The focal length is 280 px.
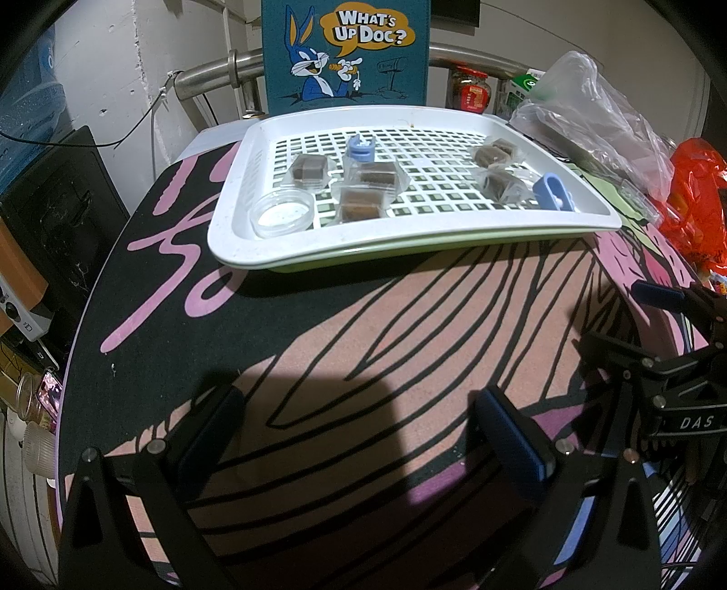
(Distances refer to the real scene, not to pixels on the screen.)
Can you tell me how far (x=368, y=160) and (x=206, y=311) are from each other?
16.8 centimetres

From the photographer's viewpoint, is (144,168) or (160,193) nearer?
(160,193)

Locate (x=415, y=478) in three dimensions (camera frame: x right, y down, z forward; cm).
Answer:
(2.2, 6.7, 9.3)

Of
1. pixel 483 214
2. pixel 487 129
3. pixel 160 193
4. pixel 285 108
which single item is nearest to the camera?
pixel 483 214

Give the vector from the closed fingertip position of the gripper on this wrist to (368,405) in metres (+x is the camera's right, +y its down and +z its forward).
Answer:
(0.004, 0.007, -0.018)

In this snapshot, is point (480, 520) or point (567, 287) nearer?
point (480, 520)

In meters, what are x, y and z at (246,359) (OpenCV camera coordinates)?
(-0.055, 0.025, 0.124)

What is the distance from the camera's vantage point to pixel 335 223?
15.0 cm

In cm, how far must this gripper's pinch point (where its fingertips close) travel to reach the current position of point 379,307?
3.8

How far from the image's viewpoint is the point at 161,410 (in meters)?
0.10

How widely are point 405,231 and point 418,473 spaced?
10.3 centimetres

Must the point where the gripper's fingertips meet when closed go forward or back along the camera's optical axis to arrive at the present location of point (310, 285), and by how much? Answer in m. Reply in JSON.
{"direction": "forward", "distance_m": 0.021}

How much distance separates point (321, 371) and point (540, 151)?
31.4 centimetres

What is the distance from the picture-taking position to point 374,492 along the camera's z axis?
0.09 m

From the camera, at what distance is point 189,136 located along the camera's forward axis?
387 mm

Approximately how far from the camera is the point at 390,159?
226 mm

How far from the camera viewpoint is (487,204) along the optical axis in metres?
0.18

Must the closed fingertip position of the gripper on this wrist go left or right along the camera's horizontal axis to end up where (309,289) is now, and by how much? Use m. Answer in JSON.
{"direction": "left", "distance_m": 0.027}

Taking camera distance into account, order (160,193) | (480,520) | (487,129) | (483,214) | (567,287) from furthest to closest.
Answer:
(487,129) → (160,193) → (567,287) → (483,214) → (480,520)

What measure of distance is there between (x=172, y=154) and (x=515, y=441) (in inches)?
20.65

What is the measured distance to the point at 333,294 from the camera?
0.15 meters

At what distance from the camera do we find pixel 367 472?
9.5 cm

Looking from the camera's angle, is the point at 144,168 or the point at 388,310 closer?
the point at 388,310

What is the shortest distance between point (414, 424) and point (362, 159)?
19.7 cm

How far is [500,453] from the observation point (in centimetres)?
8.0

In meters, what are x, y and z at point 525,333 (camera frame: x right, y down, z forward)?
(0.089, 0.015, 0.131)

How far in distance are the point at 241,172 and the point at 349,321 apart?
132 millimetres
